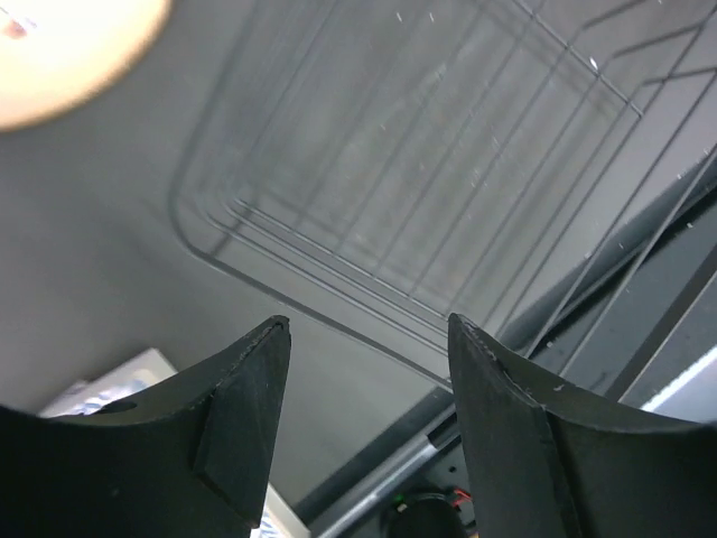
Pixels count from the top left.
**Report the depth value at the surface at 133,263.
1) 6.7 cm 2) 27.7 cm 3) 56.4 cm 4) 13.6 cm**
2

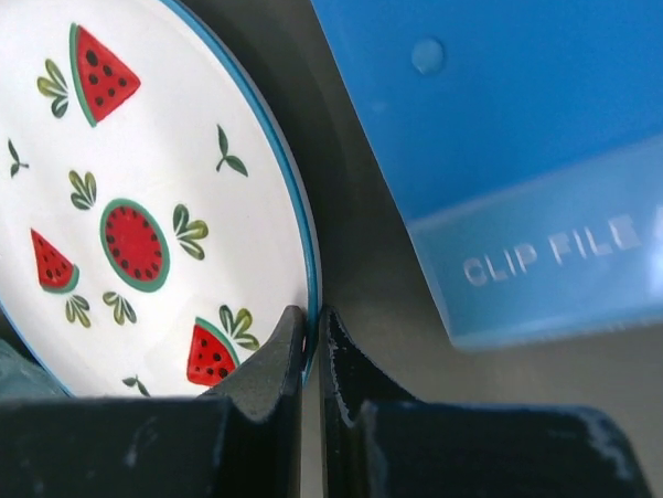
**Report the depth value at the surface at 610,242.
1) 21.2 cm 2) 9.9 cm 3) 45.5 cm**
2

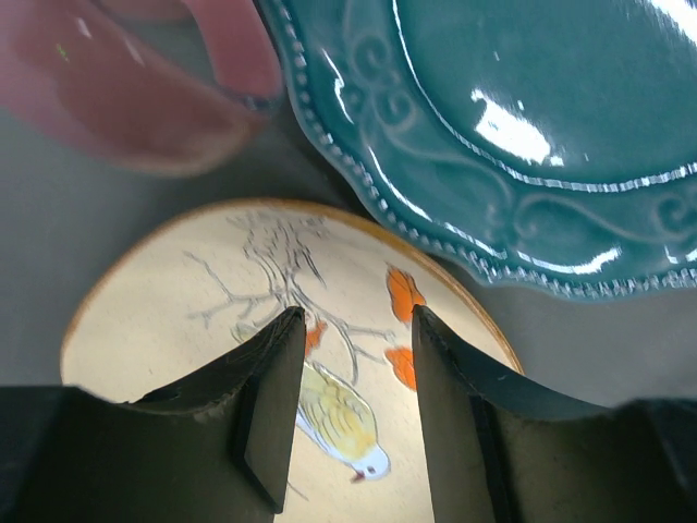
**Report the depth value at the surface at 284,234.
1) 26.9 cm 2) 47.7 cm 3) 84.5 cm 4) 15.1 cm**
4

